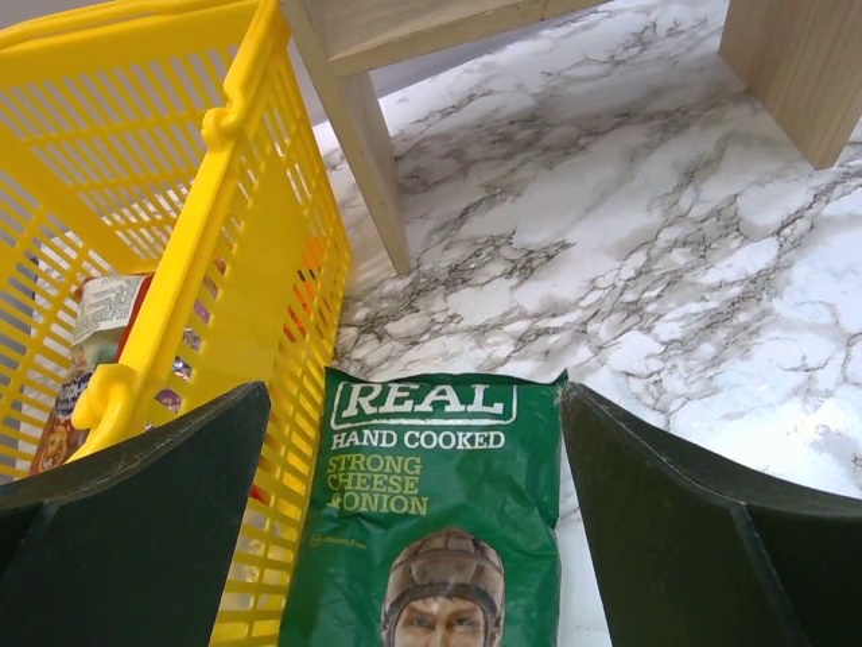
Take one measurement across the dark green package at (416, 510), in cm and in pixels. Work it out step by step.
True span ≈ 16.5 cm
Opposite edges: (308, 508), (557, 513)
Span in the image = √((557 - 308)² + (513 - 508)²) = 249 px
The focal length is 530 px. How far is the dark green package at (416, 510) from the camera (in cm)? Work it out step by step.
Distance from the camera = focal length × true span / span in the image = 530 × 16.5 / 249 = 35.1 cm
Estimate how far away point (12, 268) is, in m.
0.446
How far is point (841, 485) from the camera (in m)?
0.332
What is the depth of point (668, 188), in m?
0.486
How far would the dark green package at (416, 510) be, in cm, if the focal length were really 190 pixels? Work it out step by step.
Distance from the camera = focal length × true span / span in the image = 190 × 16.5 / 249 = 12.6 cm
